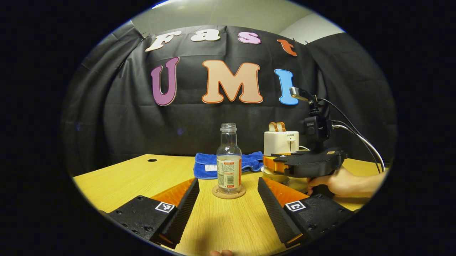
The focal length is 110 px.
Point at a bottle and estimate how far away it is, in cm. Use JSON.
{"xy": [228, 151], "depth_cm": 27.0}
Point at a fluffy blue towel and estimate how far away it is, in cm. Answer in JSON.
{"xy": [205, 168], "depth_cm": 45.7}
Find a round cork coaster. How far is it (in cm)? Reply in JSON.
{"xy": [222, 196], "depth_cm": 26.9}
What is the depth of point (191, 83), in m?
0.623
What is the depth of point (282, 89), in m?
0.682
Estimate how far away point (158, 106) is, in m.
0.629
